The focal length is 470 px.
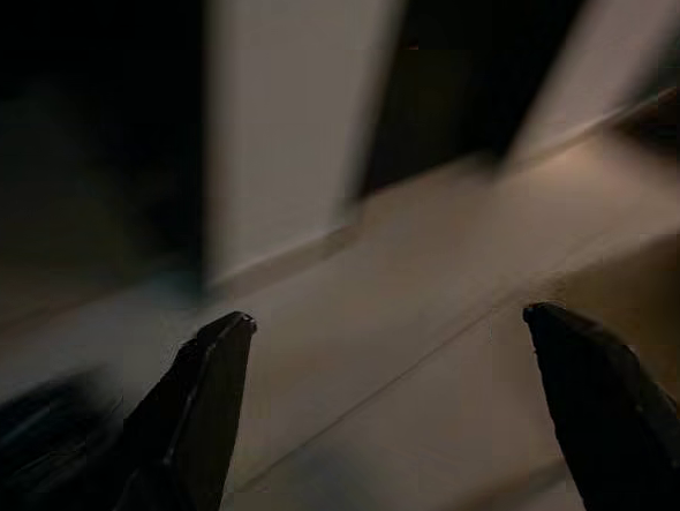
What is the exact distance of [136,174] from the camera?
935 millimetres

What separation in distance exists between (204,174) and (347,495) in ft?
2.042

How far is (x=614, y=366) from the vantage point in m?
0.078

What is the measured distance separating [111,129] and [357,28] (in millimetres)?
497

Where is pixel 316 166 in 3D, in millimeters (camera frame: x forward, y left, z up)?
(919, 45, 172)

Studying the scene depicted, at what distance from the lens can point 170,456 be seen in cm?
6.7

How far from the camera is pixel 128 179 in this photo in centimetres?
95.0

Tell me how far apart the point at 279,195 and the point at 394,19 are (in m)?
0.385

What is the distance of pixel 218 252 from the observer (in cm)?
93.9

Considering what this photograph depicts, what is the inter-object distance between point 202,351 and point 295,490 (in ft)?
2.771

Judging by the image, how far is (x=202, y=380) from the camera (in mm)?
80

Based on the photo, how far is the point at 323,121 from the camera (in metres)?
0.865

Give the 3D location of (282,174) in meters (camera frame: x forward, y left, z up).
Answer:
(0.890, 0.107, 0.151)

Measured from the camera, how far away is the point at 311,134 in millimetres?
870

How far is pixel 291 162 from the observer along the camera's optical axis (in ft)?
2.896

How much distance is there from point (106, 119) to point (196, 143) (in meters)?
0.209

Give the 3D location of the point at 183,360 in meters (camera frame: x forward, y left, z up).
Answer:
(0.086, 0.029, -0.019)
